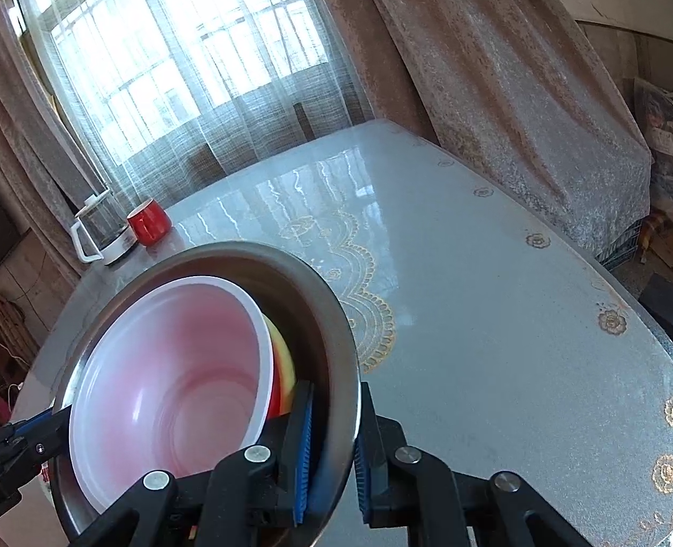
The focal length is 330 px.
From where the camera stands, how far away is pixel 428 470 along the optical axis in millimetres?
66

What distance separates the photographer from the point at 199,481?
0.213 ft

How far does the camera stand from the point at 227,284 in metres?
0.133

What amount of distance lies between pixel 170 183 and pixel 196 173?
0.337ft

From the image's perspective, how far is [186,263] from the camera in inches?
6.48

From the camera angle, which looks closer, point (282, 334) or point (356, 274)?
point (282, 334)

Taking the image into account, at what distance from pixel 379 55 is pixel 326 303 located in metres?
0.966

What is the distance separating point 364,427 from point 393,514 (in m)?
0.029

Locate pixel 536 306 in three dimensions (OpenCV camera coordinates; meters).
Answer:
(0.166, 0.024, 0.235)

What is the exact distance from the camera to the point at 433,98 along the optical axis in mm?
802

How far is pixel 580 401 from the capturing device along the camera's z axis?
0.163 m

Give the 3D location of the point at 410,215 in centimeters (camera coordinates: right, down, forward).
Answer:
(9.1, -7.3, 39.9)

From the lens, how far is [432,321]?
26.3 centimetres

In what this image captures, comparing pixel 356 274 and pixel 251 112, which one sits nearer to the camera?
pixel 356 274

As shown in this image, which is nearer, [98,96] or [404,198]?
[404,198]

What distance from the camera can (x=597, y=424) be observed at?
0.146m

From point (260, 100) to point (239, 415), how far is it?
1096 mm
